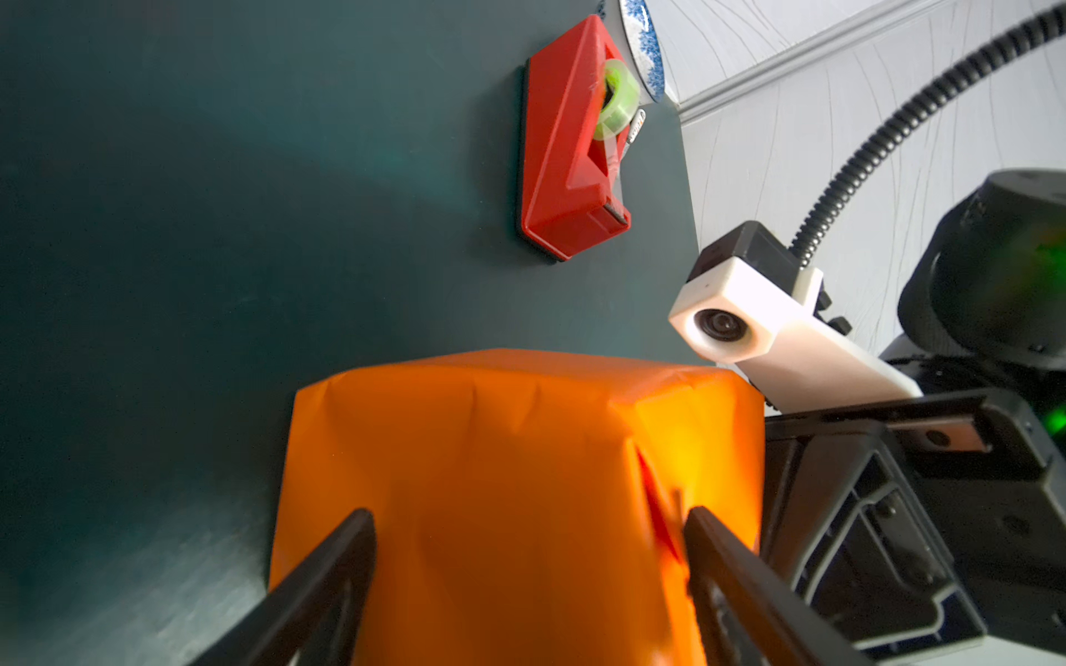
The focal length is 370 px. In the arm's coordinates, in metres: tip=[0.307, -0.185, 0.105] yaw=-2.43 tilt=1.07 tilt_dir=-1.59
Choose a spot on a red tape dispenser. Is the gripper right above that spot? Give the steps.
Red tape dispenser: pixel (567, 156)
Spot straight below the gripper: (524, 535)
Offset right in the picture ~ 0.113 m
Offset up in the picture ~ 0.192 m
Picture right, in the arm's axes = (cos(yaw), sin(yaw)) = (cos(-2.43), sin(-2.43)) = (-0.757, -0.653)
Picture up, in the arm's axes = (-sin(yaw), cos(yaw)) = (0.653, -0.757)
Move = offset right * picture right + offset up * picture up = 0.113 * (-0.757, -0.653) + 0.192 * (0.653, -0.757) = (0.040, -0.219) m
Target = tip + move = (0.307, -0.185) + (0.040, -0.219) = (0.347, -0.404) m
Distance to move = sqrt(0.040**2 + (-0.219)**2) = 0.223 m
Lined up (within 0.02 m)? 0.223 >= 0.02, so no
